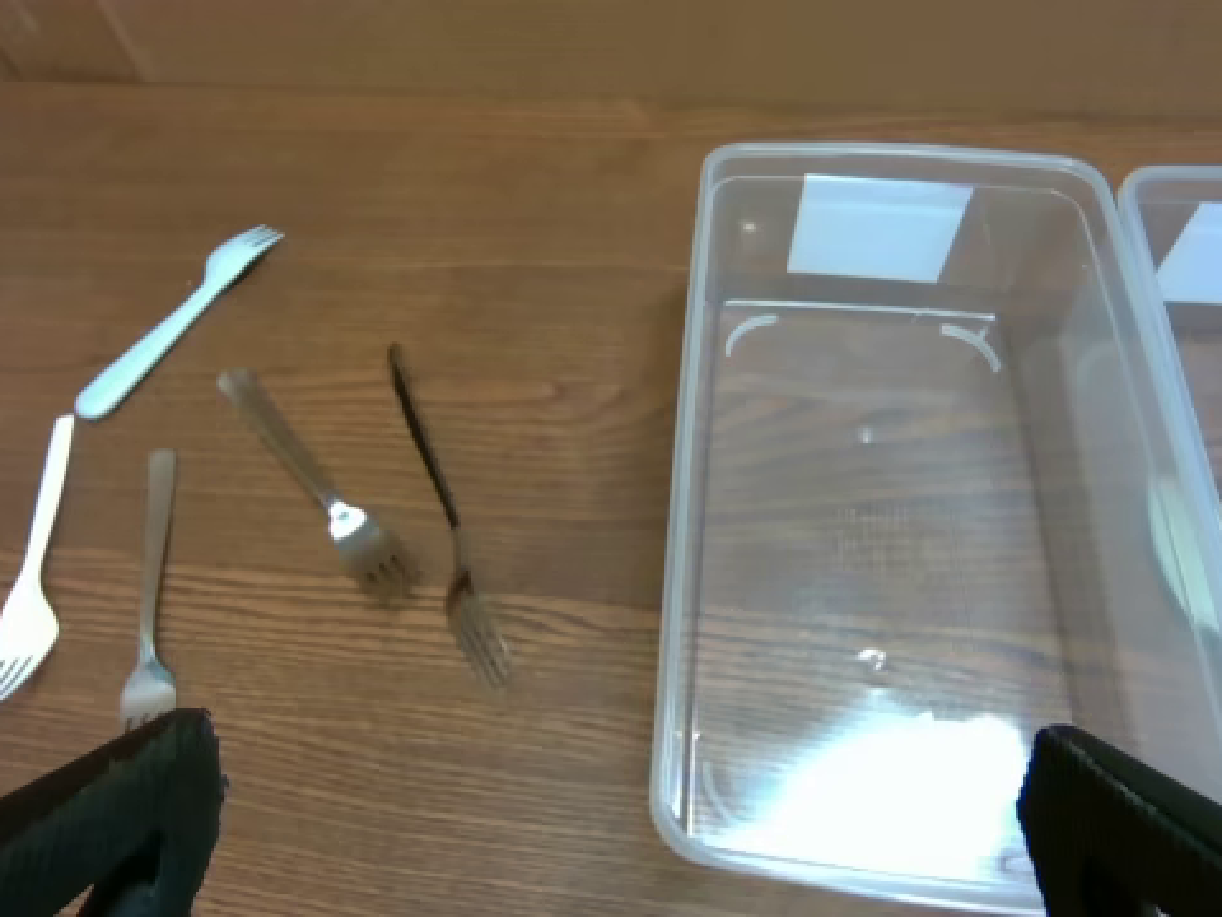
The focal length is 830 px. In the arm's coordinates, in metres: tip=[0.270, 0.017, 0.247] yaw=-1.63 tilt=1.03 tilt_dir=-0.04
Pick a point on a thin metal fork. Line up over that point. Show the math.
Thin metal fork: pixel (151, 686)
Where the gripper would land: (636, 916)
Gap right in the image ≈ -0.214 m
Gap up in the image ≈ 0.086 m
Image right, in the arm's axes = (cos(yaw), sin(yaw)) = (cos(-1.63), sin(-1.63)) = (-0.059, -0.998)
Image up, in the arm's axes = (-sin(yaw), cos(yaw)) = (0.998, -0.059)
Move = gap right × image right + gap up × image up = -0.214 × (-0.059, -0.998) + 0.086 × (0.998, -0.059) = (0.098, 0.208) m
Goal = tip + move = (0.270, 0.017) + (0.098, 0.208) = (0.368, 0.225) m
Length of the move = √(0.098² + 0.208²) = 0.230 m
Lined up to begin with (within 0.02 m)? 0.230 ≥ 0.02, so no
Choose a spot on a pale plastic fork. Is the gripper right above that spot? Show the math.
Pale plastic fork: pixel (26, 627)
Where the gripper would land: (636, 916)
Gap right in the image ≈ -0.281 m
Gap up in the image ≈ 0.113 m
Image right, in the arm's axes = (cos(yaw), sin(yaw)) = (cos(-1.63), sin(-1.63)) = (-0.059, -0.998)
Image up, in the arm's axes = (-sin(yaw), cos(yaw)) = (0.998, -0.059)
Move = gap right × image right + gap up × image up = -0.281 × (-0.059, -0.998) + 0.113 × (0.998, -0.059) = (0.129, 0.274) m
Goal = tip + move = (0.270, 0.017) + (0.129, 0.274) = (0.399, 0.291) m
Length of the move = √(0.129² + 0.274²) = 0.303 m
Lined up (within 0.02 m)? 0.303 ≥ 0.02, so no
